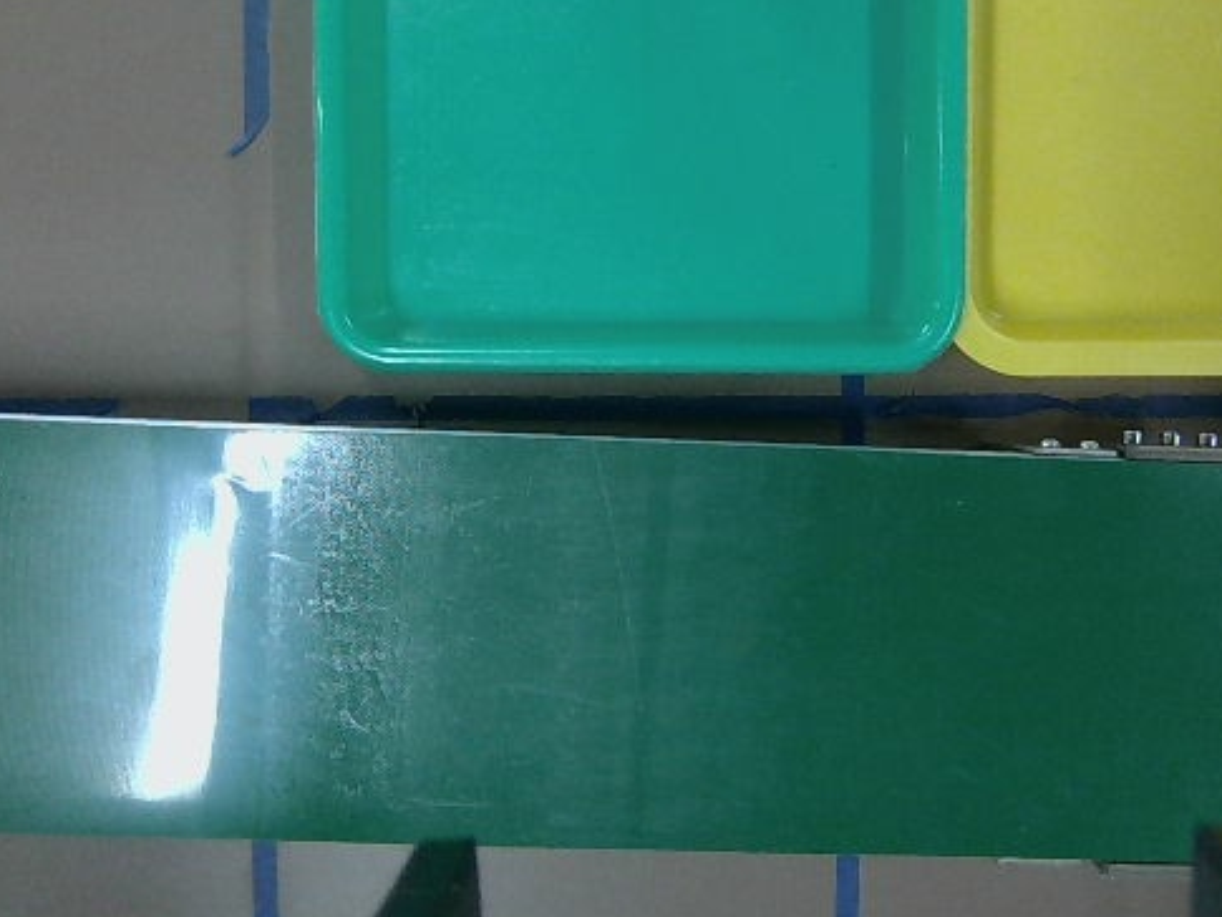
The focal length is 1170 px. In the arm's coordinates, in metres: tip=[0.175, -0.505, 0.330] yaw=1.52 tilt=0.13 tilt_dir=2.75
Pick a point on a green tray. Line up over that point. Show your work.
Green tray: at (643, 71)
Spot straight below the gripper: (746, 606)
Offset right in the picture: about -0.035 m
Offset up in the picture: about 0.211 m
Picture right, in the arm's axes = (cos(yaw), sin(yaw)) = (cos(1.52), sin(1.52)) = (0.051, 0.999)
Picture up, in the arm's axes = (-sin(yaw), cos(yaw)) = (-0.999, 0.051)
Move = offset right * picture right + offset up * picture up = -0.035 * (0.051, 0.999) + 0.211 * (-0.999, 0.051) = (-0.213, -0.024) m
Goal = tip + move = (0.175, -0.505) + (-0.213, -0.024) = (-0.038, -0.529) m
Distance to move = sqrt((-0.213)^2 + (-0.024)^2) = 0.214 m
Lined up before moving (within 0.02 m)? 0.214 >= 0.02, so no
